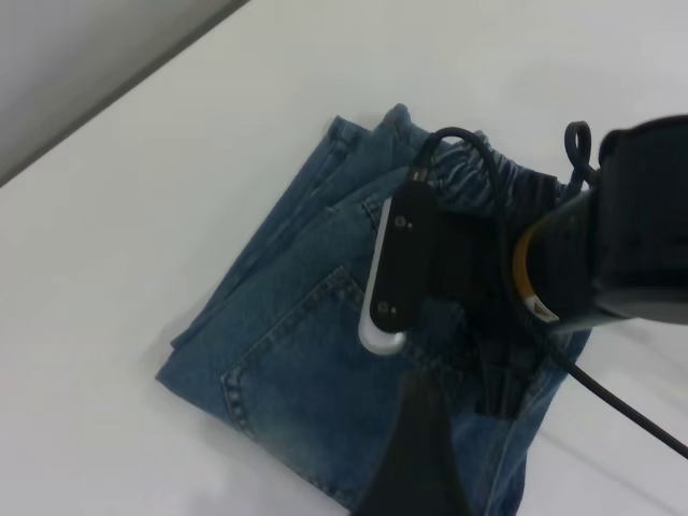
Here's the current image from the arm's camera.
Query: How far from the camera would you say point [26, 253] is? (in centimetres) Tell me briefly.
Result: 43.4 cm from the camera.
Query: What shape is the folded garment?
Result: Roughly rectangular
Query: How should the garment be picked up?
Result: Pinch a folded edge and lift gently.
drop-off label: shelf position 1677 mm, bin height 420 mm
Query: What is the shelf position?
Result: 1677 mm
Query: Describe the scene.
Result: A folded piece of blue denim clothing lies on a plain white surface. A black gripper with a cable reaches over it from the right, and a dark strip crosses the top left corner.
